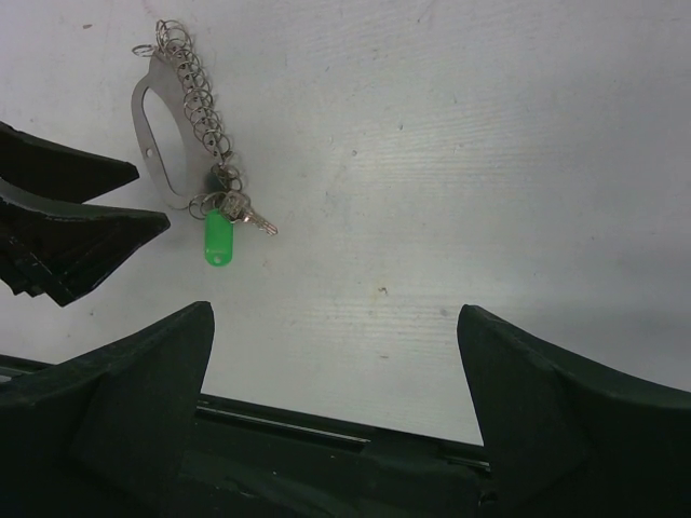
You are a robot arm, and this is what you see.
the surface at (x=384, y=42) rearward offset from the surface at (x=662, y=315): 46 mm
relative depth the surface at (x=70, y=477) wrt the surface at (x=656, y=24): -161 mm
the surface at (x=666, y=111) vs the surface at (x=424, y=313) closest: the surface at (x=666, y=111)
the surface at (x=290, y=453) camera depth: 361 mm
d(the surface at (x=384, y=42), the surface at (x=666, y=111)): 175 mm
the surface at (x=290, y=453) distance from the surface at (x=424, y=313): 174 mm
